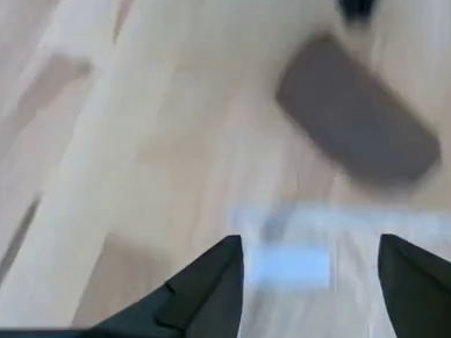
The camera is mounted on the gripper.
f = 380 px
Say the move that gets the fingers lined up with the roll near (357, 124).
To aim the arm at the roll near (357, 124), jog it 1.8 in right and 0.3 in up.
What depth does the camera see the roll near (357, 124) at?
The roll near (357, 124) lies at roughly 10.4 in from the camera.
